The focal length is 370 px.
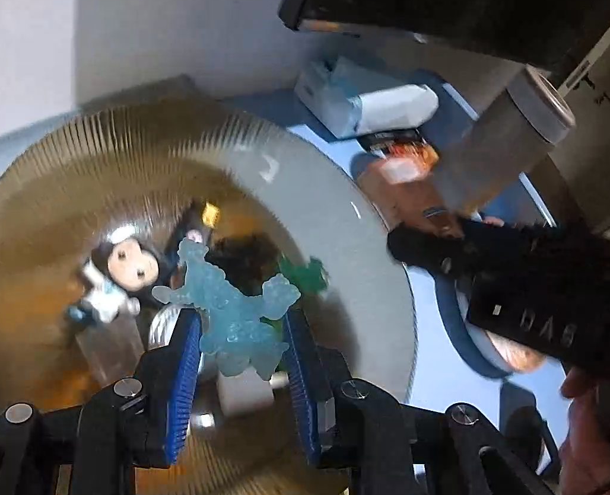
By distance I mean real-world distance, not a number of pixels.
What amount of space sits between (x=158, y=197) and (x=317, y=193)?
12.1cm

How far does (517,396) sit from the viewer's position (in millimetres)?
344

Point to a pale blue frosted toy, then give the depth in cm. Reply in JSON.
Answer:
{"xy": [235, 310], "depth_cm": 13.1}

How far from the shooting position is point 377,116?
1.219 feet

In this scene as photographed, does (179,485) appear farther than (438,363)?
No

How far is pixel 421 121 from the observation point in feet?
1.38

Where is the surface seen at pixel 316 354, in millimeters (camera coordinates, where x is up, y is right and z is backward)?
(-29, 4, -97)

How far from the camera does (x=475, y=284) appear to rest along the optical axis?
0.11 meters

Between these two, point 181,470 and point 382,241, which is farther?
point 382,241

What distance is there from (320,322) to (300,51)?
0.27 m

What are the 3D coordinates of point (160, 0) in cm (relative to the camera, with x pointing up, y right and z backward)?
(17.6, -9.6, -20.1)

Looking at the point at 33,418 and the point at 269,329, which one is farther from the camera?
the point at 269,329

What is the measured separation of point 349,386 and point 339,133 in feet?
1.07

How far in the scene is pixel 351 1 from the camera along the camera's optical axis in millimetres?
170

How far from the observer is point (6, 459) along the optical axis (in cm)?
4.4

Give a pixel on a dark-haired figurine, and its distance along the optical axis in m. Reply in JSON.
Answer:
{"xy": [121, 272], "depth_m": 0.196}

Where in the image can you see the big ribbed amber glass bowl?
(101, 161)

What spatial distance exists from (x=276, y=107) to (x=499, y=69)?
514 mm

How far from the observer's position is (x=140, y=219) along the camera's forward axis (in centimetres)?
24.7

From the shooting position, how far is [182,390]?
0.273ft
